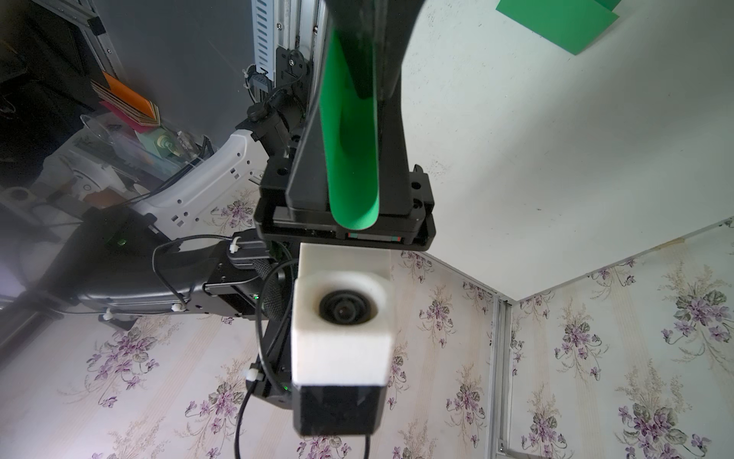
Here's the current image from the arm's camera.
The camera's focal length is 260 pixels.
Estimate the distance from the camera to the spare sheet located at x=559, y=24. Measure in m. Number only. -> 0.319
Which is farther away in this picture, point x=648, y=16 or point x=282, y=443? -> point x=282, y=443
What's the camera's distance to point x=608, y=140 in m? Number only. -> 0.395
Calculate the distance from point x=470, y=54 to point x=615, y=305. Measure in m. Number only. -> 0.577
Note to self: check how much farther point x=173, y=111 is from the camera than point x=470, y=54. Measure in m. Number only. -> 0.319
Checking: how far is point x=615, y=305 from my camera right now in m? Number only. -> 0.556
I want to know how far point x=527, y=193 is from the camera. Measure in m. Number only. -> 0.507
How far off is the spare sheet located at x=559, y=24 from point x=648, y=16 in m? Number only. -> 0.087
